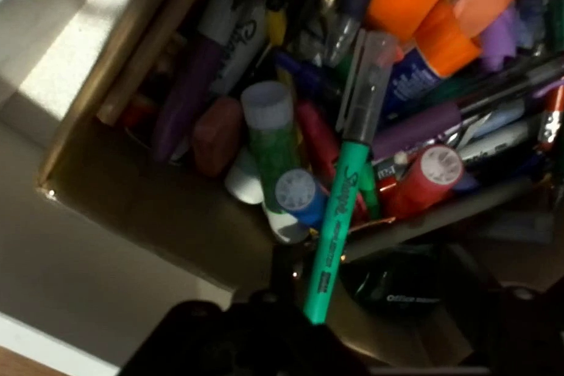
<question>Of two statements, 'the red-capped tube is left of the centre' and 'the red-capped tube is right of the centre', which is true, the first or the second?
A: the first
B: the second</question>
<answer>B</answer>
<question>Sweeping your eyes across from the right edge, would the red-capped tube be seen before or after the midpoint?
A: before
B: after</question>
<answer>A</answer>
